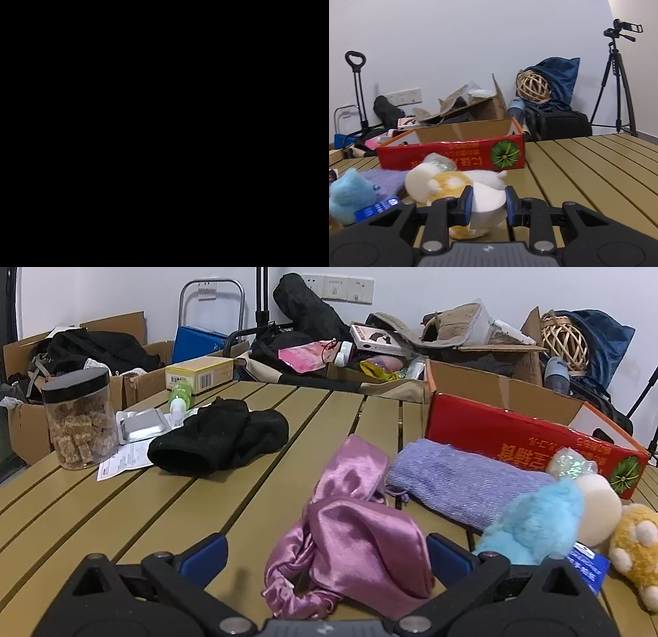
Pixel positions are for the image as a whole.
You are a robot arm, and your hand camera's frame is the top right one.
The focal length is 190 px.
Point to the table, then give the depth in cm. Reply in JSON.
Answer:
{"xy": [603, 165], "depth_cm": 34.4}

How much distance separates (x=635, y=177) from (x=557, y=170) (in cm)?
16.0

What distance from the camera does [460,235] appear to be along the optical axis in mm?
179

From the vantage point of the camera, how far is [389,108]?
1019 millimetres

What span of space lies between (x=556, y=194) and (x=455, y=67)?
101.8 cm

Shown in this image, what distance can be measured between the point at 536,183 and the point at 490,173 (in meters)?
0.09

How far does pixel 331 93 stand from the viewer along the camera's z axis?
1058 millimetres

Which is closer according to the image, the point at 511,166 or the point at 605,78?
the point at 511,166

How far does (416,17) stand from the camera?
39.85 inches

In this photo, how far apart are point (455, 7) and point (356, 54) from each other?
0.68 metres

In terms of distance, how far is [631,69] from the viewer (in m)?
1.81

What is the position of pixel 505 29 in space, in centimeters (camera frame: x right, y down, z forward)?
(7.4, -65.2, 106.1)

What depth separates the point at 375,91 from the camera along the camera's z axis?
1.09m

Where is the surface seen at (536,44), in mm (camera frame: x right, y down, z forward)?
(270, -564, 1087)

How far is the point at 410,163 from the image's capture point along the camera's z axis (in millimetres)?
382

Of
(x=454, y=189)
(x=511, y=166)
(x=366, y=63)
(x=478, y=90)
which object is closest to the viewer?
(x=454, y=189)

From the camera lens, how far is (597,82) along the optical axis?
1.15 metres

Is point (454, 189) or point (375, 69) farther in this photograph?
point (375, 69)
